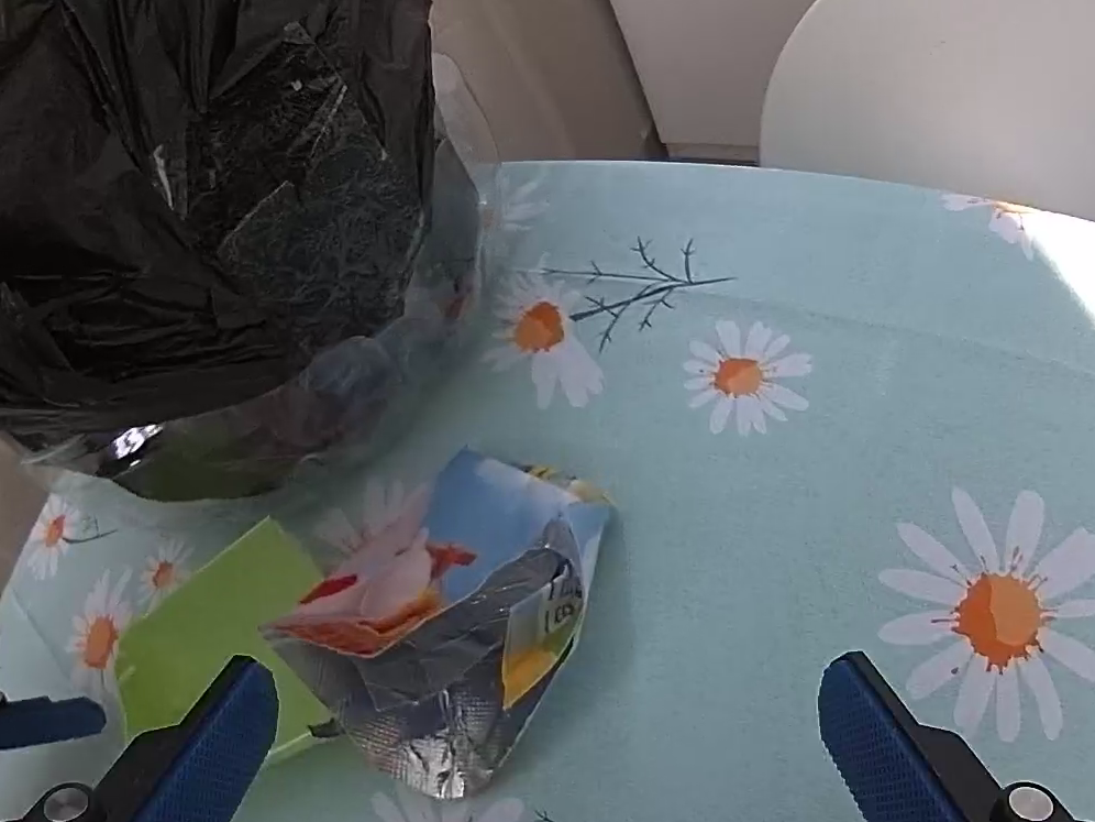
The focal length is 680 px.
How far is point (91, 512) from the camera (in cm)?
30.4
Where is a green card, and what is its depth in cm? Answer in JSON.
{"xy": [170, 651], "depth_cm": 18.9}
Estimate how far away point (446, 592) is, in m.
0.163
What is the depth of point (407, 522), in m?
0.207
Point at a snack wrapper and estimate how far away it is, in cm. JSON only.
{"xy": [440, 632], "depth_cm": 15.2}
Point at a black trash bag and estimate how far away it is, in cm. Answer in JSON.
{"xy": [146, 189], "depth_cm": 11.6}
